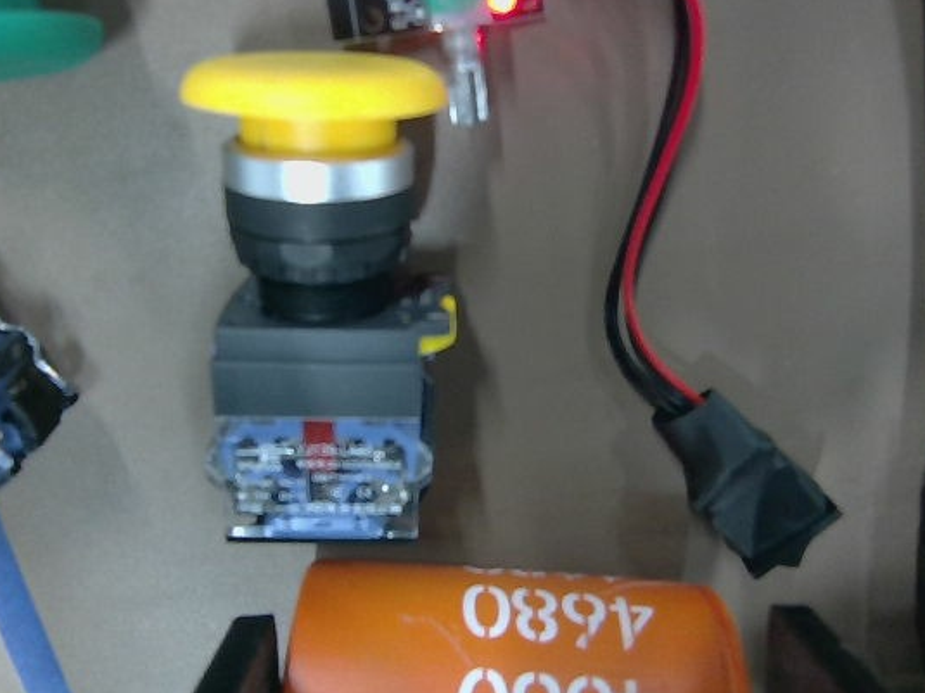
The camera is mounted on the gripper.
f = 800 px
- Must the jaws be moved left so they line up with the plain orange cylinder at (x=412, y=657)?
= Yes
